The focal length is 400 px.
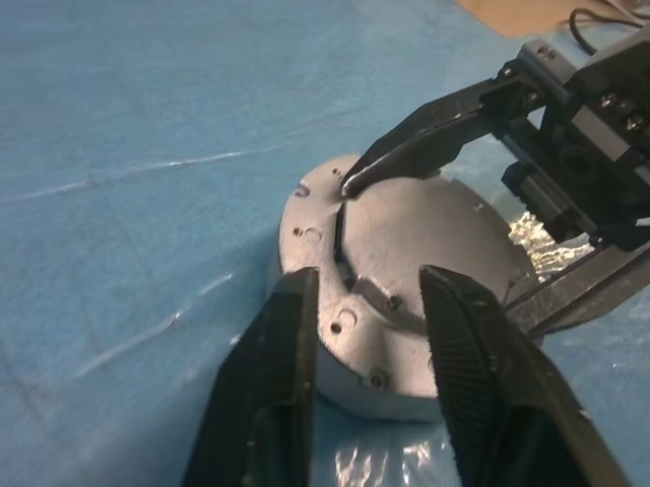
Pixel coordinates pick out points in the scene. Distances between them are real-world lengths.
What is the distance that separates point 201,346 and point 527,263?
112 mm

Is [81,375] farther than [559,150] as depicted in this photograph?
No

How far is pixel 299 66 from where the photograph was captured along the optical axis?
0.250m

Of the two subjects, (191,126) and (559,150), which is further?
(191,126)

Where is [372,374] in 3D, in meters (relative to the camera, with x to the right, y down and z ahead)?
(0.012, 0.034, 0.104)

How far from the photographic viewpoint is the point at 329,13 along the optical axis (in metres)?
0.311

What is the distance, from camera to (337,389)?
0.115 meters

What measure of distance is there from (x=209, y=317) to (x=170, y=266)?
0.98 inches

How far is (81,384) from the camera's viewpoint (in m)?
0.113

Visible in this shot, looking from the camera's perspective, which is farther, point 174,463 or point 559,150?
point 559,150

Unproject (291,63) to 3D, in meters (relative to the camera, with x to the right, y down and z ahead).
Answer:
(-0.022, -0.116, 0.250)

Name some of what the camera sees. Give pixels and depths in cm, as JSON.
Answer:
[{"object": "motor housing", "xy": [391, 377], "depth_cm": 10.4}]

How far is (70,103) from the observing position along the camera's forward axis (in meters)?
0.178

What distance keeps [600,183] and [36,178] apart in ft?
0.673

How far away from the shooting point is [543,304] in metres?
0.108

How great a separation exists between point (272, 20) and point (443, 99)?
0.194m

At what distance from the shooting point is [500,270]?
0.128m

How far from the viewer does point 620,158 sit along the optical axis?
0.120 m
